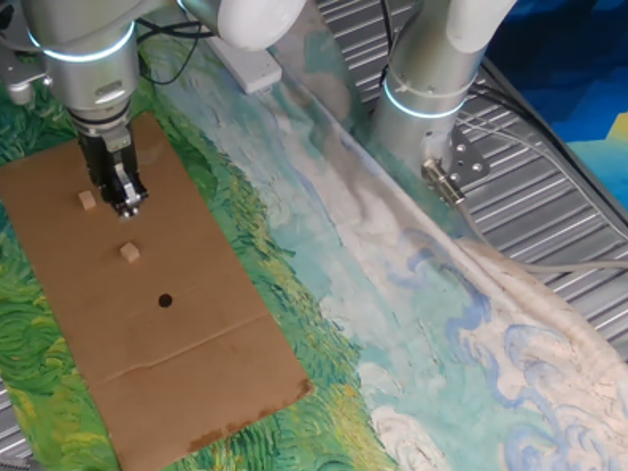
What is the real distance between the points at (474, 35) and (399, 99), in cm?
15.6
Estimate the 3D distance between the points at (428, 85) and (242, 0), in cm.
50.0
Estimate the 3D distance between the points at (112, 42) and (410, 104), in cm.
54.2
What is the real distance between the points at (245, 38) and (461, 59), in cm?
46.6
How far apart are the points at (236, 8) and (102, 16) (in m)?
0.124
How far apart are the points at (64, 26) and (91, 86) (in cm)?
7.9
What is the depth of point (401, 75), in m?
1.048
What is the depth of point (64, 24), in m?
0.644
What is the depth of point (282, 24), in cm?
65.6
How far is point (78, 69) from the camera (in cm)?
69.6
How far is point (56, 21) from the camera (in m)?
0.642
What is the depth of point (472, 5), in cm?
88.6
